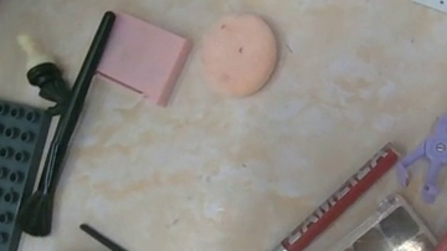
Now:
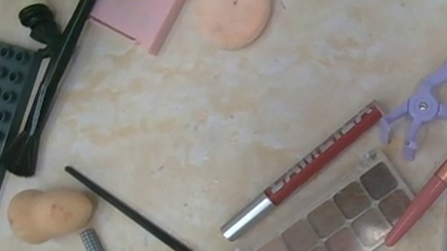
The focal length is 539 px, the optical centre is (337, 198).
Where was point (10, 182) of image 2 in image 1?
[27, 242]
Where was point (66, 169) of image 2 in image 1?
[81, 227]
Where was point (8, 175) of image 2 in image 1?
[24, 236]
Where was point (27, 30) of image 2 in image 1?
[36, 89]
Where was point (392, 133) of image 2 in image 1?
[410, 176]
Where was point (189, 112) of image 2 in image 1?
[201, 163]
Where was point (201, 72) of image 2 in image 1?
[211, 122]
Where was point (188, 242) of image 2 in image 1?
out of view
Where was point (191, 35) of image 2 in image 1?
[199, 84]
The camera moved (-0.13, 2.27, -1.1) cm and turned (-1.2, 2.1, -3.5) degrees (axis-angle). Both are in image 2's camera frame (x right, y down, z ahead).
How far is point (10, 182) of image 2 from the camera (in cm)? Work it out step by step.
In image 1: (27, 242)
Lens distortion: small
With the camera's turn undone = (27, 242) rotated by (1.2, -2.1, 3.5) degrees = (-1, 212)
Disparity in y = 212 - 182 = 30 px
Pixels from centre = 212 - 198 = 14 px
Depth = (focal length * move down - pixels from centre * move ahead) / disparity = (539 * 2.27 - 14 * (-1.1)) / 30 = (1223.53 - (-15.4)) / 30 = 1238.93 / 30 = 41.3 cm
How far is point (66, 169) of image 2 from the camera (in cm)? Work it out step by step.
In image 1: (81, 227)
Lens distortion: small
With the camera's turn undone = (81, 227) rotated by (1.2, -2.1, 3.5) degrees = (56, 200)
Disparity in y = 200 - 169 = 31 px
Pixels from centre = 200 - 198 = 2 px
Depth = (focal length * move down - pixels from centre * move ahead) / disparity = (539 * 2.27 - 2 * (-1.1)) / 31 = (1223.53 - (-2.2)) / 31 = 1225.73 / 31 = 39.5 cm
